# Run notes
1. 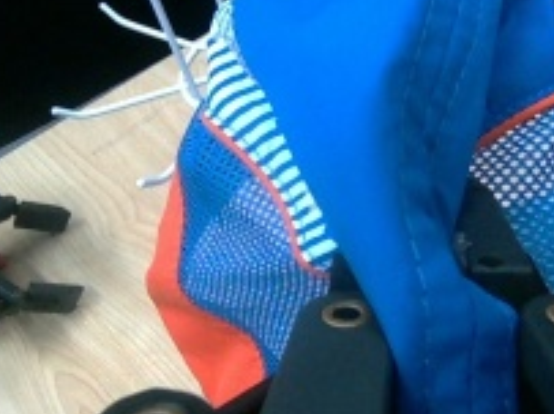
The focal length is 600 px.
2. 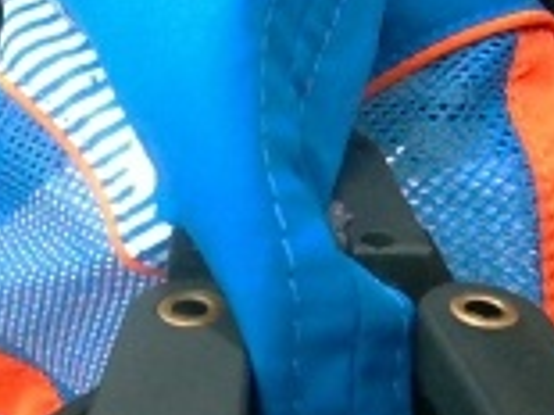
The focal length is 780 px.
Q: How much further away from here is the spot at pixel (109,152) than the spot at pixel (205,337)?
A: Approx. 4.5 centimetres
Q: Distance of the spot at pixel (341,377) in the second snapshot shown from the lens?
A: Approx. 7.4 centimetres
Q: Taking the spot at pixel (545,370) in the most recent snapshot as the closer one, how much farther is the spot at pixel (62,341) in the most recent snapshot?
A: Approx. 5.5 centimetres
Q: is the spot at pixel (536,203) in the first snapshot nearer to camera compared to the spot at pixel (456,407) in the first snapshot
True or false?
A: False
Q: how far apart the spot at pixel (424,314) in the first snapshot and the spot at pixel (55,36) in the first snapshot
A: Approx. 149.0 centimetres
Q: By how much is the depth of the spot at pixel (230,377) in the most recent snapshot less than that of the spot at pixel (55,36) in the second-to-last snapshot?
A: 134.7 centimetres
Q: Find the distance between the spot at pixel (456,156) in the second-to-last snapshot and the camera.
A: Approx. 9.0 centimetres
